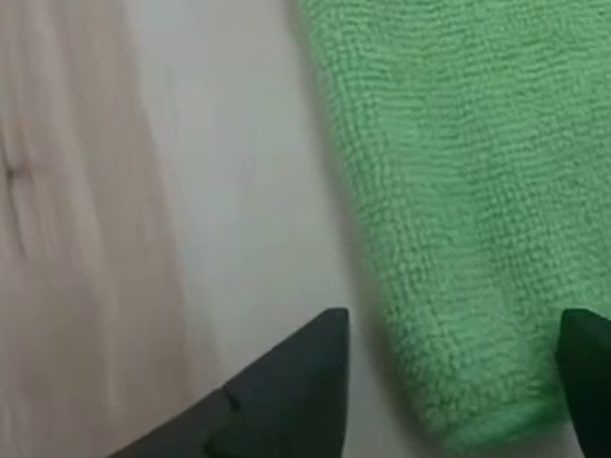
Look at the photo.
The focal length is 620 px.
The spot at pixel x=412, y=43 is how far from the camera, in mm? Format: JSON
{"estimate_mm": 119}
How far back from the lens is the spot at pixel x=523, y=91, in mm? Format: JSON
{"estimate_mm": 117}
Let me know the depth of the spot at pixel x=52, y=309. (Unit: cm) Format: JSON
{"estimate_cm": 11.3}
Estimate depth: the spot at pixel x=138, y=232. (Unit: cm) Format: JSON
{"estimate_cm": 11.6}
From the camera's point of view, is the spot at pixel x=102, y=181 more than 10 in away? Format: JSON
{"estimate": false}
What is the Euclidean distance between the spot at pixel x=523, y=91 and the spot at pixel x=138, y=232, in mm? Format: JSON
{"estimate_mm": 77}
